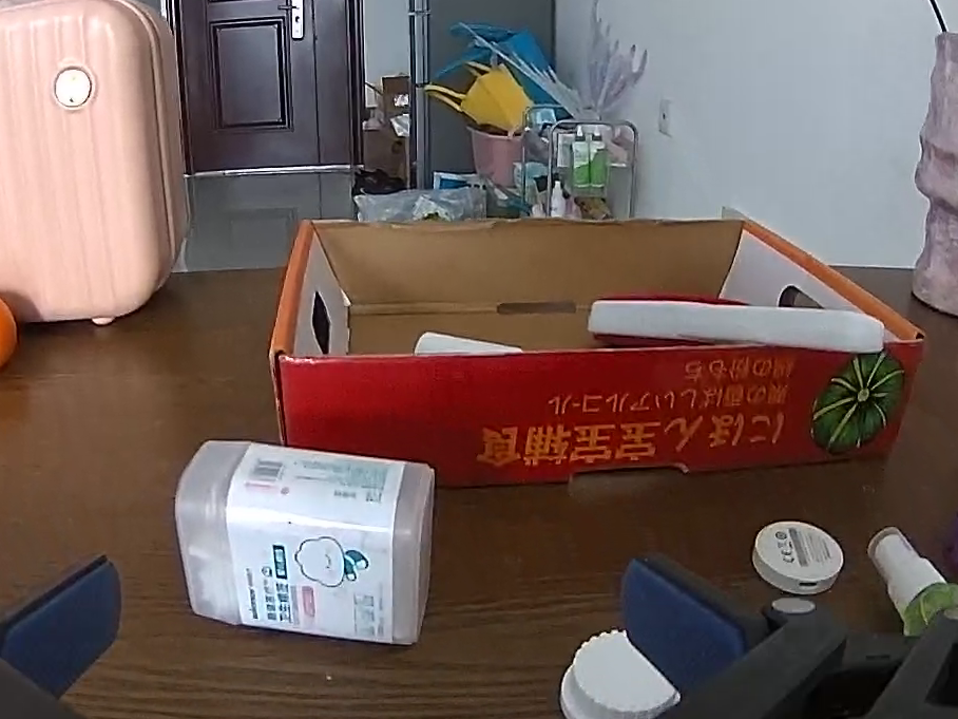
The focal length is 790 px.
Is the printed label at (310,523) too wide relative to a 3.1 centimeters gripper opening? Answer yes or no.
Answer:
Yes.
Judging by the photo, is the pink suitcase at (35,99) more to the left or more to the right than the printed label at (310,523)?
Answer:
Left.
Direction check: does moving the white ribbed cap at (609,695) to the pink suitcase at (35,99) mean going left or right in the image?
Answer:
Left.
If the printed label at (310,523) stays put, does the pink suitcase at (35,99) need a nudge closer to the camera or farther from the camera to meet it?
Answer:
Closer.
